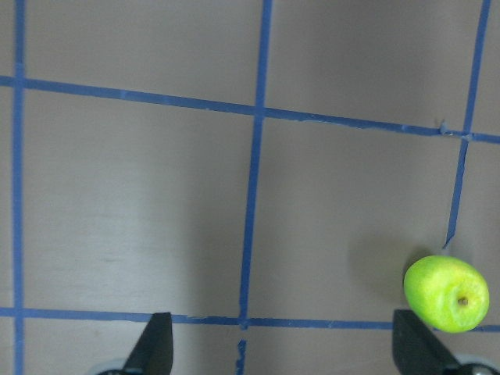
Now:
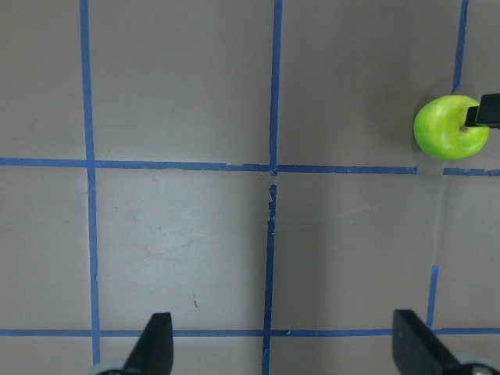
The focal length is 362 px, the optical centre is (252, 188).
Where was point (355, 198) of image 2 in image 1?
[335, 357]
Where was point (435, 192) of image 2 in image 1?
hidden
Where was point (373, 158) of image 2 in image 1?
[358, 312]
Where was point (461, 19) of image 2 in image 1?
[457, 166]
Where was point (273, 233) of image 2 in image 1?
out of view
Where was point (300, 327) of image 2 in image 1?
out of view
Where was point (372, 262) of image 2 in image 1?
out of view
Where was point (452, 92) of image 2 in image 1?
[445, 243]
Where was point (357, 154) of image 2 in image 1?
[340, 307]
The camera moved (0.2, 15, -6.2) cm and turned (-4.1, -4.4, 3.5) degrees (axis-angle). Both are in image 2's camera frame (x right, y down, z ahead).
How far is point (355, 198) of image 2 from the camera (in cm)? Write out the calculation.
Same point in image 1: (335, 357)
Lens distortion: small
Corrected for the turn = (335, 357) rotated by (4.1, 4.4, -3.5) degrees = (371, 324)
Parallax in y = 324 - 198 = 126 px
Pixels from centre = 324 - 188 = 136 px
Depth = (focal length * move down - pixels from centre * move ahead) / parallax = (362 * 15 - 136 * (-6.2)) / 126 = (5430 - (-843.2)) / 126 = 6273.2 / 126 = 49.8 cm
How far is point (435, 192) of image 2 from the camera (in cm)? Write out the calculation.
Same point in image 1: hidden, so can't triangulate
Depth: about 50.6 cm
